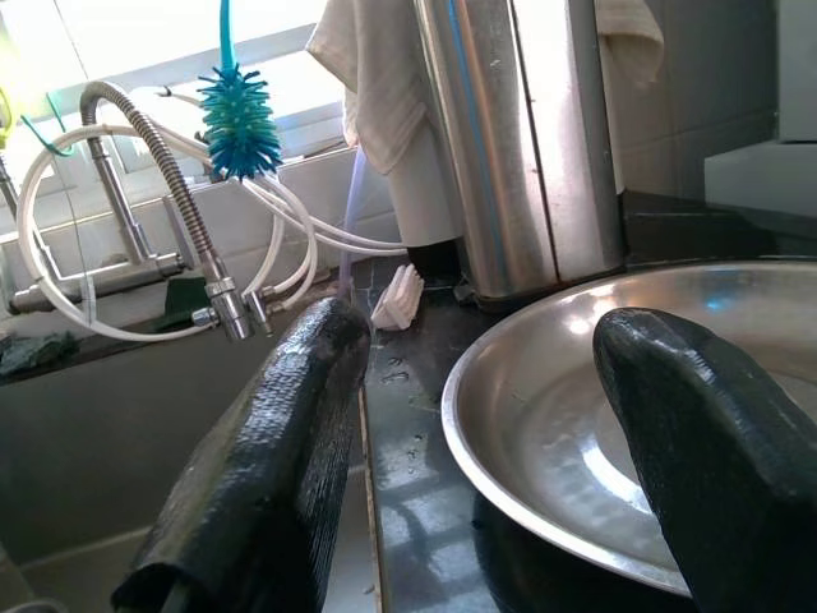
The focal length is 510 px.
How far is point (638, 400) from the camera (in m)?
0.083
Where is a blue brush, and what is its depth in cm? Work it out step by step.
Location: (245, 147)
Edges: (205, 95), (266, 82)
Size in pixels = sqrt((266 - 205)^2 + (95 - 82)^2) = 62 px
Real size ≈ 4.9 cm
Depth = focal length * real size / size in pixels = 510 * 4.9 / 62 = 40.3 cm
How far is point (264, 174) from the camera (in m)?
0.410
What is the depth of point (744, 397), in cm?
6.4
